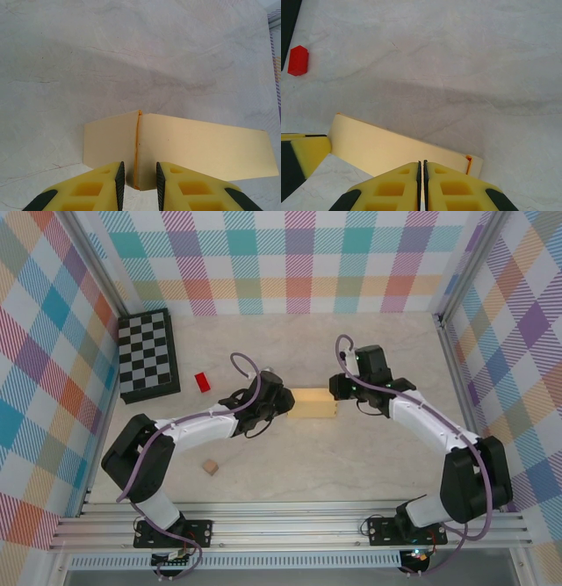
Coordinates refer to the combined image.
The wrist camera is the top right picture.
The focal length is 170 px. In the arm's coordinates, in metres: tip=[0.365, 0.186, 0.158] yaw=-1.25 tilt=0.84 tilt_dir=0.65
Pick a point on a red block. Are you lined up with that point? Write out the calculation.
Red block: pixel (298, 60)
Where the gripper would land if it went straight down: (460, 166)
Gap right in the image ≈ -0.333 m
Gap up in the image ≈ 0.221 m
Image right, in the arm's axes = (cos(yaw), sin(yaw)) = (cos(-1.25), sin(-1.25)) = (0.315, -0.949)
Image up, in the arm's axes = (-sin(yaw), cos(yaw)) = (0.949, 0.315)
Move = gap right × image right + gap up × image up = -0.333 × (0.315, -0.949) + 0.221 × (0.949, 0.315) = (0.105, 0.386) m
Goal = tip + move = (0.365, 0.186) + (0.105, 0.386) = (0.470, 0.572) m
Length of the move = √(0.105² + 0.386²) = 0.400 m
Lined up (within 0.02 m)? 0.400 ≥ 0.02, so no
